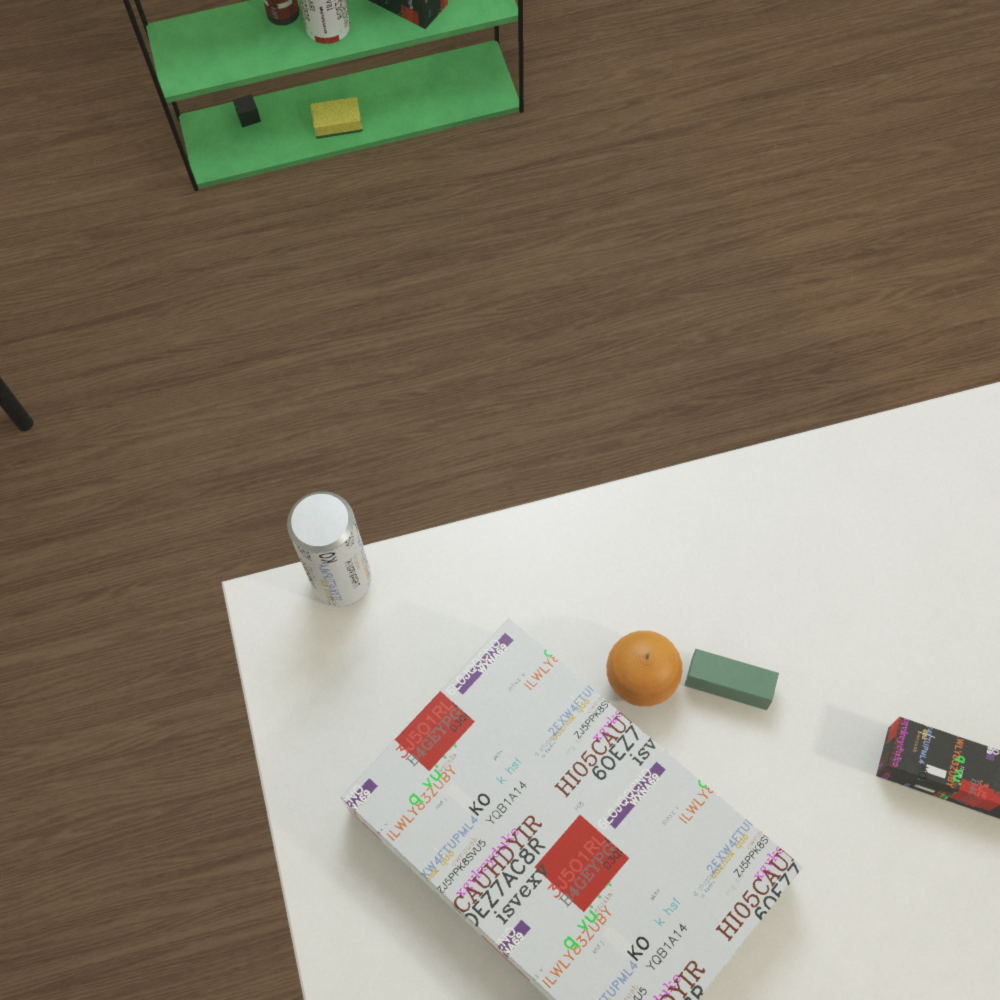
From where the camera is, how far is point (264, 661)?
1.139m

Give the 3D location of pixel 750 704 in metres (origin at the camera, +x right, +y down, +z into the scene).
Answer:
(0.210, 0.171, 1.111)

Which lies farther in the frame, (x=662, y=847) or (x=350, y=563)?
(x=350, y=563)

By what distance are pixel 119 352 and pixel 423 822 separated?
1469 millimetres

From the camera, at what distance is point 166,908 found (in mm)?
1896

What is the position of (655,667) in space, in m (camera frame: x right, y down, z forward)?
(0.126, 0.135, 1.071)

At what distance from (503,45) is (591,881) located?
1916mm

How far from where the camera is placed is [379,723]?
1115 millimetres

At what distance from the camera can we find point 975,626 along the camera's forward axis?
113.8cm

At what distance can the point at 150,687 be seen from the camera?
6.659 feet

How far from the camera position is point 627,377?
2231 mm

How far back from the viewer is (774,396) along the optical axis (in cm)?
221.0

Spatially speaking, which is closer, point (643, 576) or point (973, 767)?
point (973, 767)

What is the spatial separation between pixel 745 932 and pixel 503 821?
0.199m

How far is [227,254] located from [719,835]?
1.637m

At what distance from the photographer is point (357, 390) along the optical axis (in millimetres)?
2232

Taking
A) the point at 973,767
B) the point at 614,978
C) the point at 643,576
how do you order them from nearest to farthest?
the point at 614,978
the point at 973,767
the point at 643,576
